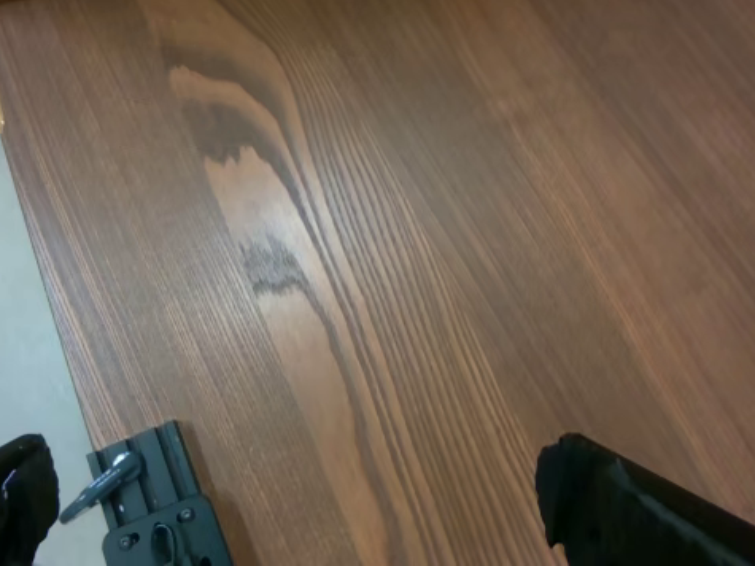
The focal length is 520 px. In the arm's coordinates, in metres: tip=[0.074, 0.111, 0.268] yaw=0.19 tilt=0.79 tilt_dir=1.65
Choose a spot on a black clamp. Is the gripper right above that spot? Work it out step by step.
Black clamp: pixel (164, 533)
Where the gripper would land: (259, 456)
Offset right in the image ≈ -0.058 m
Offset up in the image ≈ -0.046 m
Image right, in the arm's axes = (cos(yaw), sin(yaw)) = (cos(0.19), sin(0.19)) = (0.982, 0.189)
Image up, in the arm's axes = (-sin(yaw), cos(yaw)) = (-0.189, 0.982)
Move = offset right * image right + offset up * image up = -0.058 * (0.982, 0.189) + (-0.046) * (-0.189, 0.982) = (-0.048, -0.056) m
New position = tip + move = (0.074, 0.111) + (-0.048, -0.056) = (0.026, 0.055) m
Length of the move = sqrt((-0.048)^2 + (-0.056)^2) = 0.074 m
Lined up (within 0.02 m)? 0.074 >= 0.02, so no
